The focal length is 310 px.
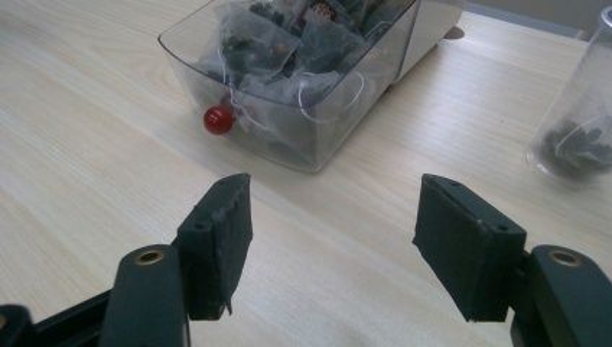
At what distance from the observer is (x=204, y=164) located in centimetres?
20.7

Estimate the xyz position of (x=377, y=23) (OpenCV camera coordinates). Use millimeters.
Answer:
(53, -110, 230)

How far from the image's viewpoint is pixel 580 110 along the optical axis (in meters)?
0.180

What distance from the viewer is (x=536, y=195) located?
0.666 ft

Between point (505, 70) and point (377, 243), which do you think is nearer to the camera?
point (377, 243)

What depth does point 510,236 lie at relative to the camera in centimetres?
6.7

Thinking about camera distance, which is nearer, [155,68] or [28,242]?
[28,242]

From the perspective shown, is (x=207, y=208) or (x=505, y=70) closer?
(x=207, y=208)

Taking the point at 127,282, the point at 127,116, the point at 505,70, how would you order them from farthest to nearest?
the point at 505,70, the point at 127,116, the point at 127,282

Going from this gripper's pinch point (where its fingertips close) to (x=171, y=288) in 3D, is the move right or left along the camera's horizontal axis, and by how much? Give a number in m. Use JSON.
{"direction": "left", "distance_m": 0.033}

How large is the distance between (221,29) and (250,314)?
172 mm

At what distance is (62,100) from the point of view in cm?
24.5

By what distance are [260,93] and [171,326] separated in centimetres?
14.5

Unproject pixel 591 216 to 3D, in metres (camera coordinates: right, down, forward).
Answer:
(0.178, 0.027, 0.194)

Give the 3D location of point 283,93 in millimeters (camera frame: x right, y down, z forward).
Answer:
(-12, -43, 170)

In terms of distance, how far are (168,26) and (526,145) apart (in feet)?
1.182

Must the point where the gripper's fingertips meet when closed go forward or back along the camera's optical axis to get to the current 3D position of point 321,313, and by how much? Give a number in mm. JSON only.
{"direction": "forward", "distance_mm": 35}

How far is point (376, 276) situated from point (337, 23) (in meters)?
0.175

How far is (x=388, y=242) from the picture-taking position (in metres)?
0.175

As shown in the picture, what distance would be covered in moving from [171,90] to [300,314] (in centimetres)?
20.8

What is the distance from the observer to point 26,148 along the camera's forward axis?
0.209m

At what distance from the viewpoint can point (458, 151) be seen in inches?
8.96

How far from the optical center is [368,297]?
0.505ft

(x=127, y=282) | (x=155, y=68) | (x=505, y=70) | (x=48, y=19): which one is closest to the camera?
(x=127, y=282)

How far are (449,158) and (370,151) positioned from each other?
5.6 centimetres

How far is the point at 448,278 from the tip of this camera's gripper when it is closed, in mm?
47

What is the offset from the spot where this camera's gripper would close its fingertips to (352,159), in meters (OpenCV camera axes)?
(0.024, -0.016, 0.104)
